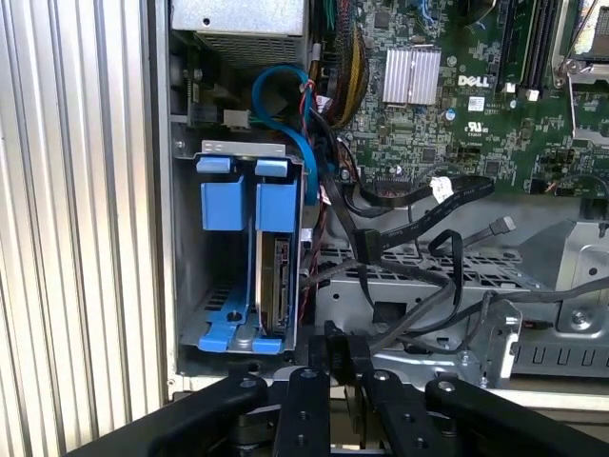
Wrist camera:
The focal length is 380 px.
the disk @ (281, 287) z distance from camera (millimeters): 220
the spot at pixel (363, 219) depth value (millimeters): 351
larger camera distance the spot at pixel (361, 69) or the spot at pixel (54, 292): spot at pixel (54, 292)
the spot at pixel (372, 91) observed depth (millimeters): 316
